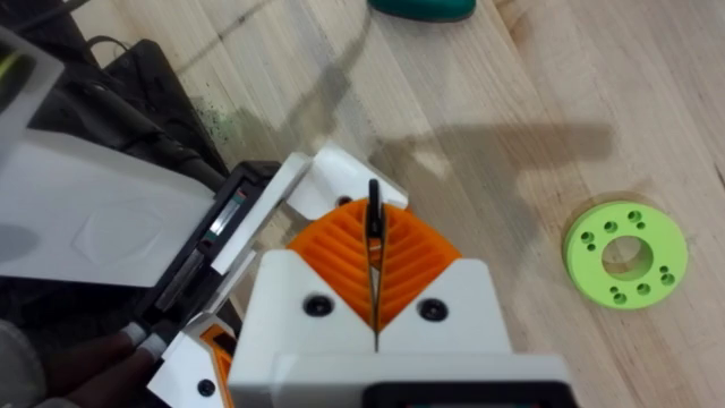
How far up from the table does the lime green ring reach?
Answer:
2.1 centimeters
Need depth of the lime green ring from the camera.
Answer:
33.2 centimeters
